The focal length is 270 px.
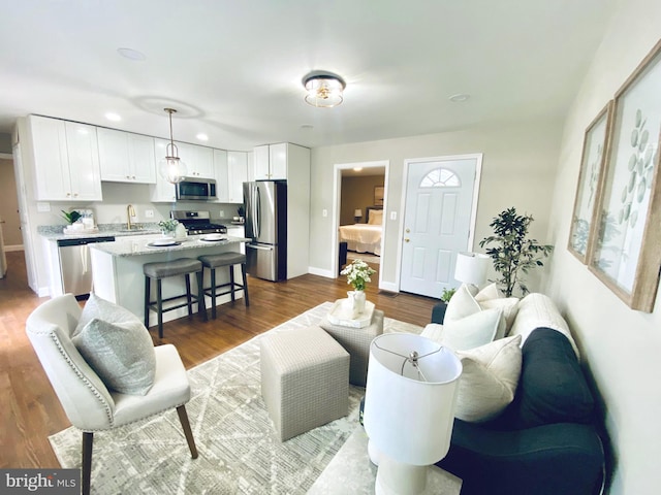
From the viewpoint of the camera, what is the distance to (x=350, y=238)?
730 cm

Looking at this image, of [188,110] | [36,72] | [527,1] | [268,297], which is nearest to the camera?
[527,1]

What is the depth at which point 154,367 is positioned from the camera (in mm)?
1401

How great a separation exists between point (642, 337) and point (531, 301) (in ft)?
3.31

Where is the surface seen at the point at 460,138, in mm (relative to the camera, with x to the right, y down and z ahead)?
(1749, -1470, 3707)

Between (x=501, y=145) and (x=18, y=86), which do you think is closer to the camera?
(x=18, y=86)

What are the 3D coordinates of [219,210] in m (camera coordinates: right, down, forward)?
(-2.41, -0.80, 5.96)

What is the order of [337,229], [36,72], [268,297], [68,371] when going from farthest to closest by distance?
1. [337,229]
2. [268,297]
3. [36,72]
4. [68,371]

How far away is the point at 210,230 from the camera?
5.29 m

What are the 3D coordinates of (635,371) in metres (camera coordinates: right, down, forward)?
(0.91, 0.37, 0.82)

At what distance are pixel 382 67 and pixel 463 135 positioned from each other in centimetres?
213

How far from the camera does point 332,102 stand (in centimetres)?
263

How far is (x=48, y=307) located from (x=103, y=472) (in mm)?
907

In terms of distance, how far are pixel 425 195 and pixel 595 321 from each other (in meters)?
3.04

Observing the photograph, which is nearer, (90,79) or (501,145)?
(90,79)

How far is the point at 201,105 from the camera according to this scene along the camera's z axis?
2959 mm

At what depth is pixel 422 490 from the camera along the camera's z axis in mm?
834

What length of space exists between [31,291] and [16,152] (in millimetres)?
1998

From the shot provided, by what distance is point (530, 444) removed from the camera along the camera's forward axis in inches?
33.5

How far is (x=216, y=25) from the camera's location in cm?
162

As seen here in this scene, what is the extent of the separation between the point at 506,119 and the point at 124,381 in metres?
4.12

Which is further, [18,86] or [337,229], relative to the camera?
[337,229]

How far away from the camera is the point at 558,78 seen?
2174mm
